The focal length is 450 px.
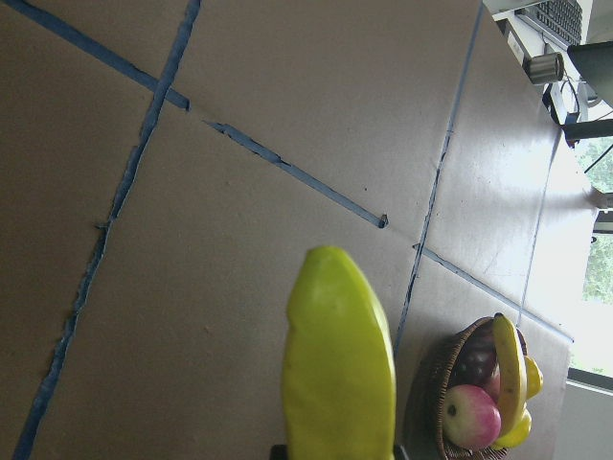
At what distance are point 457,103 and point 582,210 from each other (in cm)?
68.4

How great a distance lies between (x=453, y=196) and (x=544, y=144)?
1.266ft

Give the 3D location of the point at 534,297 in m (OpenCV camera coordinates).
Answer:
(0.470, 0.134, 0.918)

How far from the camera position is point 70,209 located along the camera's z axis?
295mm

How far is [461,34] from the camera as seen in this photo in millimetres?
638

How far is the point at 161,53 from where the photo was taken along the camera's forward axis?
1.088ft

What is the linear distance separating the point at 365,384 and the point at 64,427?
0.865 feet

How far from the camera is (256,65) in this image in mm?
392

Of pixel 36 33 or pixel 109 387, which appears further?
pixel 109 387

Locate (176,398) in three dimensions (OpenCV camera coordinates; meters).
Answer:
(-0.105, 0.133, 0.359)

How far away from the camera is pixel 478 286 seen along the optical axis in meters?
0.73

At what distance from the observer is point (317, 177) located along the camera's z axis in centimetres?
45.4

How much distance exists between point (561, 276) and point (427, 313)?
59.3 cm

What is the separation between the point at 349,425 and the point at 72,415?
250mm

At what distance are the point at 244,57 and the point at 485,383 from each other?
537mm

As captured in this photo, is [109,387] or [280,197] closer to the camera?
[109,387]

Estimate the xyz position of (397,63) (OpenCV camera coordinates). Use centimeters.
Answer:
(10.8, -20.3, 53.5)

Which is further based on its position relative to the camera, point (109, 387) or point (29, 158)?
point (109, 387)

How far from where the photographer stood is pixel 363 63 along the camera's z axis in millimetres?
493

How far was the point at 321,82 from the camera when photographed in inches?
17.71

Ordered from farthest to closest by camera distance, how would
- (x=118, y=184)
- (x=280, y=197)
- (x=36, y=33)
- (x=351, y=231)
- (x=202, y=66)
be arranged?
(x=351, y=231) > (x=280, y=197) > (x=202, y=66) > (x=118, y=184) > (x=36, y=33)

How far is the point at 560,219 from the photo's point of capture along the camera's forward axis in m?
1.00

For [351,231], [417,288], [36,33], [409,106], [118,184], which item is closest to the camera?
[36,33]
